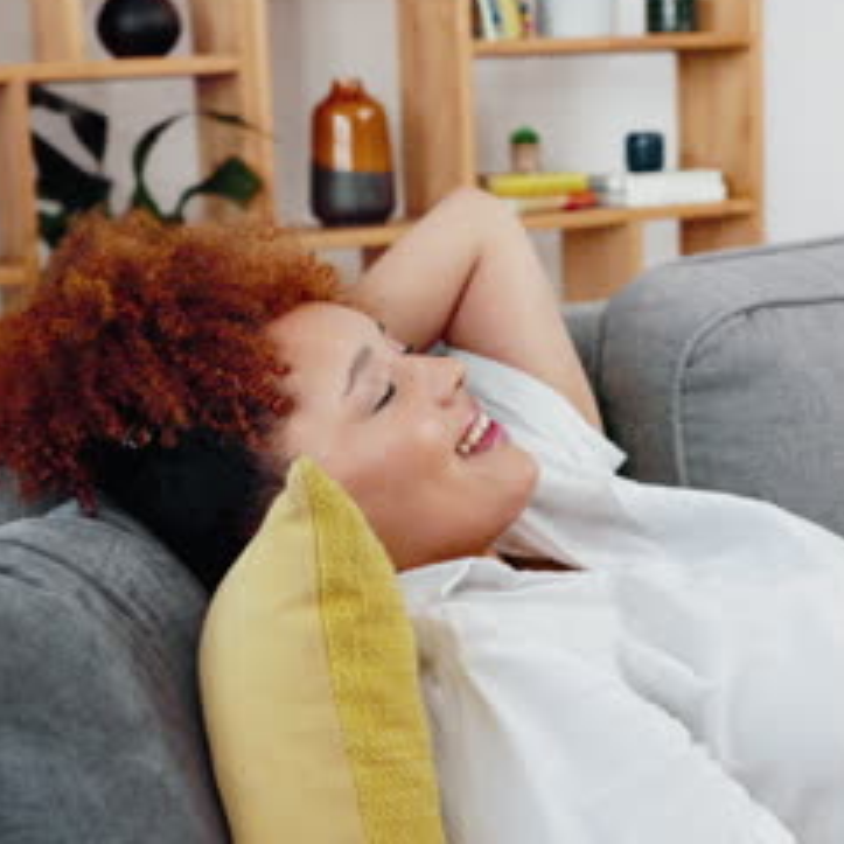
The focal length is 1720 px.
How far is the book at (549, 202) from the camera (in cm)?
316.8
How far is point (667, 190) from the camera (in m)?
3.201
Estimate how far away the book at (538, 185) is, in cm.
314.6
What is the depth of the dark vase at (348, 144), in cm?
300.4
